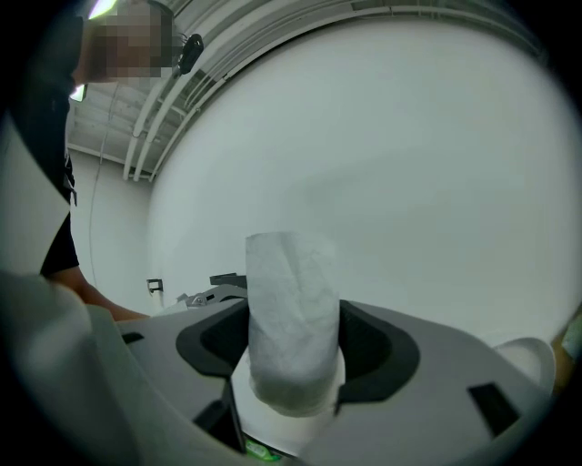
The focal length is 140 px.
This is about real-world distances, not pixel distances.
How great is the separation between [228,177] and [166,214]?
84.2cm

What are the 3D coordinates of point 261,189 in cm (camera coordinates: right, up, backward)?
(-9.1, 12.6, -39.6)

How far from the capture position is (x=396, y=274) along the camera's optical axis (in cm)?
21.7

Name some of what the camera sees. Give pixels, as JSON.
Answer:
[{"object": "roll", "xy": [291, 319]}]

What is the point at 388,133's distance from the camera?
0.25 m

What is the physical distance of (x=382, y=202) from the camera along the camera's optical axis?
0.24 metres

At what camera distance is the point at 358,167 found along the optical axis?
275 mm

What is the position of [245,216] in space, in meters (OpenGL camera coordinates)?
(-0.143, 0.048, -0.412)

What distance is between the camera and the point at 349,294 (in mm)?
251

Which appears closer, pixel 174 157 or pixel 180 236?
pixel 180 236

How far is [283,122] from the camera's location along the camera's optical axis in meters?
0.40

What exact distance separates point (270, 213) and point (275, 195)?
0.172 ft

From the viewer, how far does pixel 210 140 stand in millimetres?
659

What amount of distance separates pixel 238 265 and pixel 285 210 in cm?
22.5

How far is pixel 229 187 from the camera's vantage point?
47.5 centimetres

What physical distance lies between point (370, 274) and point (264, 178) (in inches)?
14.75

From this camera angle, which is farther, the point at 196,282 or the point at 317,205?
the point at 196,282

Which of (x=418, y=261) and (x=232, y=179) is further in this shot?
(x=232, y=179)
